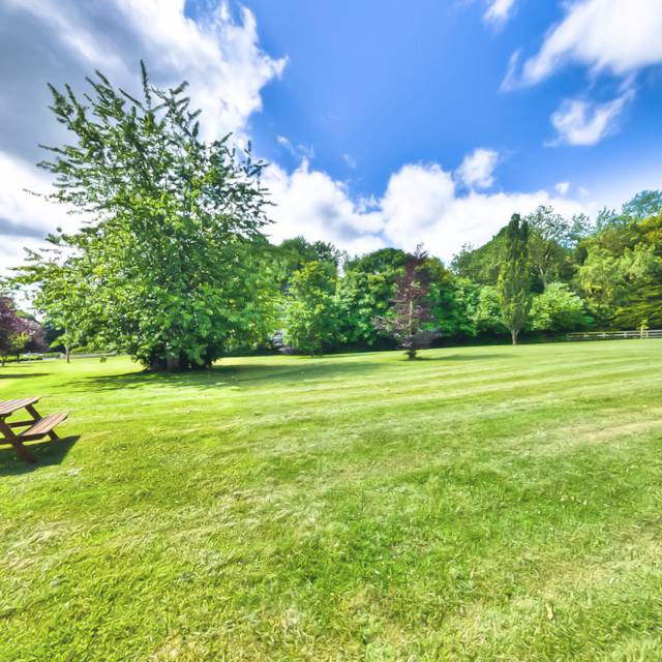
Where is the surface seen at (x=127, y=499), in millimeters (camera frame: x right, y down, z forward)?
(-1993, 1648, 2863)

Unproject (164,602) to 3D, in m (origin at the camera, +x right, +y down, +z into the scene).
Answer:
(-1.00, 1.63, 1.76)

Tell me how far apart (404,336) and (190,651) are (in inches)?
634

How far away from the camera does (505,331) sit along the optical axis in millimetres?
35812

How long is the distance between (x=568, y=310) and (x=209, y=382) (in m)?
40.4

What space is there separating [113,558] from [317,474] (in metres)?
1.82

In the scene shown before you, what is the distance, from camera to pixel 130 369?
642 inches

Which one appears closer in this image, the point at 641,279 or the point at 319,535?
the point at 319,535

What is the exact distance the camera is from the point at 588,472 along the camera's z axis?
313 cm

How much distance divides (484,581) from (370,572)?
71 cm

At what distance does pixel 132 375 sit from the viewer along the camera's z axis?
12555 mm

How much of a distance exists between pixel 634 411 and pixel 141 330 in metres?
15.0

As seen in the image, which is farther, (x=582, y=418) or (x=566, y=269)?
(x=566, y=269)

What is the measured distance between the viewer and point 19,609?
67.6 inches

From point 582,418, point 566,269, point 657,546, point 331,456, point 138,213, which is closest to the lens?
point 657,546

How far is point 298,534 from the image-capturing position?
2318 millimetres

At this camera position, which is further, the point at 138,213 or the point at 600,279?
the point at 600,279

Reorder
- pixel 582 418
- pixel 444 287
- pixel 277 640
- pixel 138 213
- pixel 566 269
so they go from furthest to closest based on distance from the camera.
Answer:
1. pixel 566 269
2. pixel 444 287
3. pixel 138 213
4. pixel 582 418
5. pixel 277 640

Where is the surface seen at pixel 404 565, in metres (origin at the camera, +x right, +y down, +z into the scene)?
(0.51, 1.60, 2.00)

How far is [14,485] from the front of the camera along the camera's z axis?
3129 mm

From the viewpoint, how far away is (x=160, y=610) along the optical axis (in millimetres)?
1700

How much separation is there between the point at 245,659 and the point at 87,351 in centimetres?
1595

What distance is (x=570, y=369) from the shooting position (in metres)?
9.96
